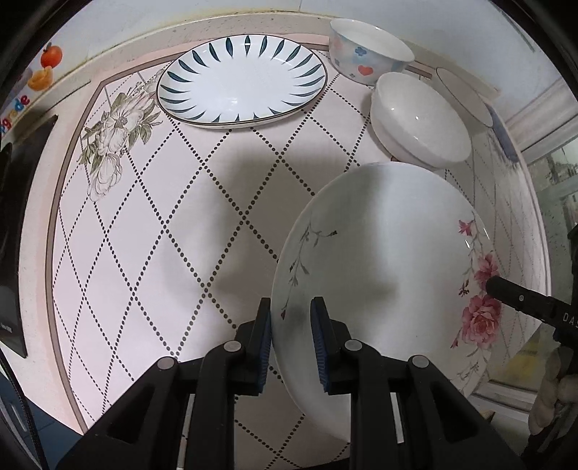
Estimate depth: the counter located at (144, 224). Report lengths in millimeters. No need to be exact. Answer in JSON.
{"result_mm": 164}

Which is nearer in depth, the plain white bowl located at (421, 117) or the blue-leaf plate located at (242, 77)? Answer in JSON.
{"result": "plain white bowl"}

Judging by depth only, is the spot at (310, 363) nearer to the viewer than the rose plate located at (382, 260)? Answer in JSON.
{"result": true}

Camera distance of the spot at (391, 172) in millimeters? No need to be exact. Answer in JSON.
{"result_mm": 143}

How much farther off is the spot at (138, 148) than the spot at (124, 375) in millimeters? No need to be exact. Answer in JSON.
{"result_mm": 46}

Do you think the spot at (357, 124) or the spot at (128, 263) is closer to the camera? Answer in JSON.
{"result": "spot at (128, 263)"}

